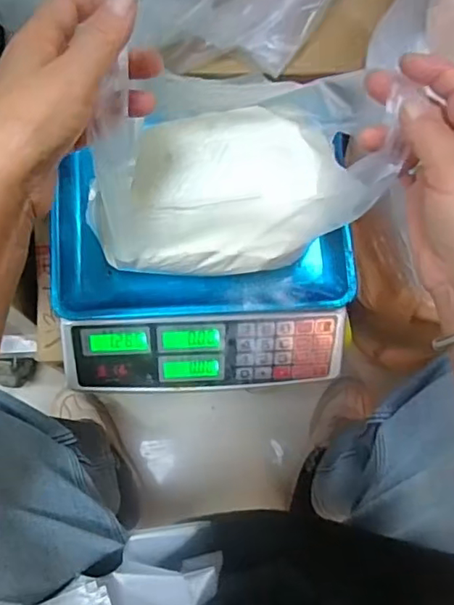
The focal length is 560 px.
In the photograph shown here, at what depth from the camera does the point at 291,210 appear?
1.333ft

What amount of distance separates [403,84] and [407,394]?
307 mm

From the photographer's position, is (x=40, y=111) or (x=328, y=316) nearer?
(x=40, y=111)

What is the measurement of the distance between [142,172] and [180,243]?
94mm

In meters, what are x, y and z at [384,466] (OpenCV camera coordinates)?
(0.149, 0.157, 0.533)

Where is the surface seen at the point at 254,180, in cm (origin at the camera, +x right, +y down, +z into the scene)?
(2.0, -9.0, 42.2)

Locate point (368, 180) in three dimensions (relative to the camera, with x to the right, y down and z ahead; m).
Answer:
(0.091, -0.078, 0.377)

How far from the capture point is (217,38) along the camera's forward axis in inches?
21.70

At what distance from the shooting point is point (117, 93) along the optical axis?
32.3 centimetres

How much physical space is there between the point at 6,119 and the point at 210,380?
0.364 m

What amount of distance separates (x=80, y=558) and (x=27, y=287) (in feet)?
0.934

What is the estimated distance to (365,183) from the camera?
1.245 ft

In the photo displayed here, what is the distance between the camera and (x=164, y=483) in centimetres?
83.6

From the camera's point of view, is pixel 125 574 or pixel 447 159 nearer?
pixel 447 159

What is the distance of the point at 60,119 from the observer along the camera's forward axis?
254 mm

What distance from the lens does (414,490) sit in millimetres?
485

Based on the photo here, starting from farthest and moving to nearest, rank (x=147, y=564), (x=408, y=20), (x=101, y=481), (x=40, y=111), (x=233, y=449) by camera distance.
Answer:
(x=233, y=449)
(x=101, y=481)
(x=408, y=20)
(x=147, y=564)
(x=40, y=111)

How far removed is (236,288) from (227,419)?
423 mm

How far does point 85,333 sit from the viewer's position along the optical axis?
527 millimetres

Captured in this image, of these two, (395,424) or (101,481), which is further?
(101,481)

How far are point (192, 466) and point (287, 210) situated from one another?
1.820ft

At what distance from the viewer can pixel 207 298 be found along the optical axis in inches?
19.73

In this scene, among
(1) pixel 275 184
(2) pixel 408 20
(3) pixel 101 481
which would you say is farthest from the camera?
(3) pixel 101 481
